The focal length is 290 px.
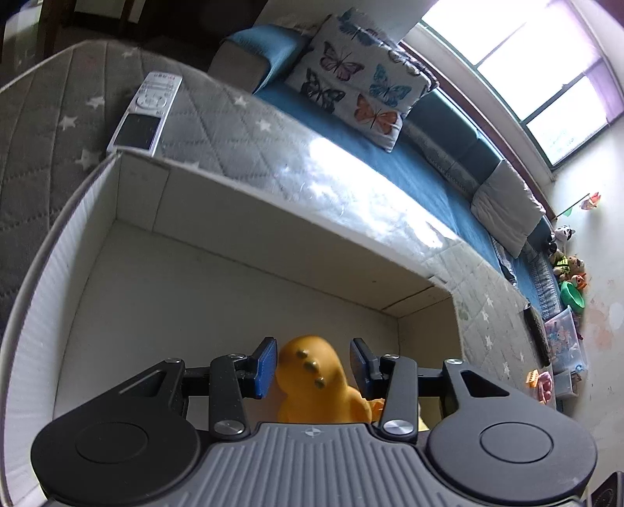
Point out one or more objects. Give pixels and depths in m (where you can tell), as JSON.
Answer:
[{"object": "butterfly cushion", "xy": [359, 82], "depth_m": 1.131}, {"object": "box", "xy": [234, 218], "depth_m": 0.171}, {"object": "white remote control", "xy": [146, 111], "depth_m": 0.214}, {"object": "grey star-patterned quilt", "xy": [59, 129]}]

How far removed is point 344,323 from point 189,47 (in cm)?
202.7

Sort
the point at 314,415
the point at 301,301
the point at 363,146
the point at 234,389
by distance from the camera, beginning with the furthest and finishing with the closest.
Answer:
the point at 363,146 > the point at 301,301 > the point at 314,415 > the point at 234,389

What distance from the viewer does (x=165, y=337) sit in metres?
0.159

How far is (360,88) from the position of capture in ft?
3.762

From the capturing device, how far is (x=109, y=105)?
21.0 cm

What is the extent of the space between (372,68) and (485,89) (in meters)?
1.323

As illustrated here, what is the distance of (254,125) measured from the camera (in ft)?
1.025

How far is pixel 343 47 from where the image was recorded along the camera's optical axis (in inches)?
40.91

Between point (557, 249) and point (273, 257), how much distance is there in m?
2.560

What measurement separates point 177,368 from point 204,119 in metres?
0.287

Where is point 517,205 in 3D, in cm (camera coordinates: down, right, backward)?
(-46.0, 137.4, -157.4)

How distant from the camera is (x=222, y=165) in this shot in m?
0.256

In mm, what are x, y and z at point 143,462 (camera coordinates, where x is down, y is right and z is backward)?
(40, -36, -43)

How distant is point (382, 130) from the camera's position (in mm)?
1234

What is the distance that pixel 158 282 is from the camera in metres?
0.170

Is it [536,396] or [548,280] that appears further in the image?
[548,280]

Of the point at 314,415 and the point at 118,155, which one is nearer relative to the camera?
the point at 118,155
